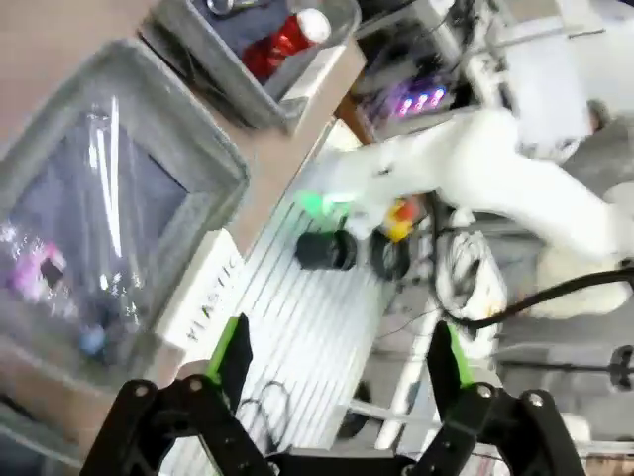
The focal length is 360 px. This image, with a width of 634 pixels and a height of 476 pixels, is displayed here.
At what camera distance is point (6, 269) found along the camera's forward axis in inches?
9.63

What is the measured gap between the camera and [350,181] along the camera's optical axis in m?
0.702

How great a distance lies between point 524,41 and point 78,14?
1.524 meters

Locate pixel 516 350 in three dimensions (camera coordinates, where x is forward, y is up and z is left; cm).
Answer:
(118.3, -40.7, -75.9)

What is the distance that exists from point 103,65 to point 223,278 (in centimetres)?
26.1

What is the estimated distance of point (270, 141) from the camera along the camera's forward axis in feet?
1.661

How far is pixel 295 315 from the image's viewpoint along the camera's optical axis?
72.0cm

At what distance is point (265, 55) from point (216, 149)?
0.181 m

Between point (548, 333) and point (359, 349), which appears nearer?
point (359, 349)

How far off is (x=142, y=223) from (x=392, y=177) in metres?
0.444

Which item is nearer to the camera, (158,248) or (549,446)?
(549,446)

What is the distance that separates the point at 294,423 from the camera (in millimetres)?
696

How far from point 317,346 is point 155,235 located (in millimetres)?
478

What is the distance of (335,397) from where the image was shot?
788 millimetres

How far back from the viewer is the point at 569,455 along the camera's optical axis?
0.203 feet

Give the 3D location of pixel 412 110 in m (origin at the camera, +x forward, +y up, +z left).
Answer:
(2.001, 0.793, -0.570)

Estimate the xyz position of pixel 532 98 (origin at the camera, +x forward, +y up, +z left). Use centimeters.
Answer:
(125.6, 61.8, -91.9)

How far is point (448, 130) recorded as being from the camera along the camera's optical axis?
552 mm

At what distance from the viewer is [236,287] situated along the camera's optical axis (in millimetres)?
624

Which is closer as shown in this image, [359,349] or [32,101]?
[32,101]

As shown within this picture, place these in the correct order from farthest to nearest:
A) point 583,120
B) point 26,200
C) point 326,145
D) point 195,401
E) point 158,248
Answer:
point 583,120, point 326,145, point 158,248, point 26,200, point 195,401

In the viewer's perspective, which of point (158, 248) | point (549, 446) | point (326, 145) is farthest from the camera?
point (326, 145)

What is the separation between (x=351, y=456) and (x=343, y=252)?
630 millimetres
